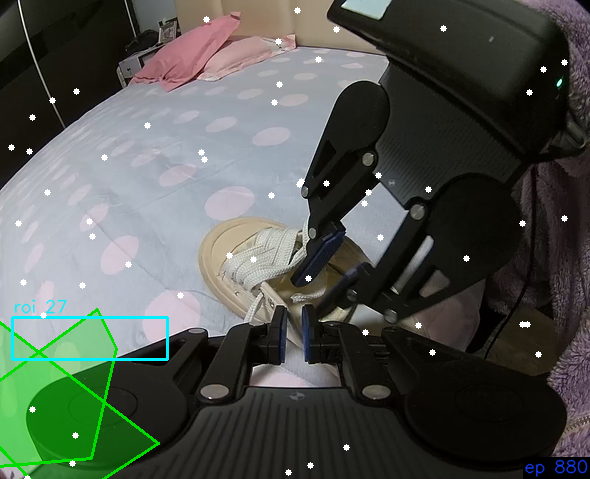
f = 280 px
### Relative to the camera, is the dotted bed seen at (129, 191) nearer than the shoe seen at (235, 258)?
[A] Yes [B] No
B

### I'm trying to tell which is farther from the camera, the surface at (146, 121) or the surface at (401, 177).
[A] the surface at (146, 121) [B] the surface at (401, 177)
A

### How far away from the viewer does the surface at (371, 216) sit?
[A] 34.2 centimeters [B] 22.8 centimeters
A

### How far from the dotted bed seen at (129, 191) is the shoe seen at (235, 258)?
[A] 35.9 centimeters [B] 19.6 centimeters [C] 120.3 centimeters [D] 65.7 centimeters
A

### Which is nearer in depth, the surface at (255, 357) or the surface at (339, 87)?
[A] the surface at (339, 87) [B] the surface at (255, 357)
B

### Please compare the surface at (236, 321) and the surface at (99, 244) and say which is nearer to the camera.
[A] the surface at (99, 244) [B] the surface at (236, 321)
B

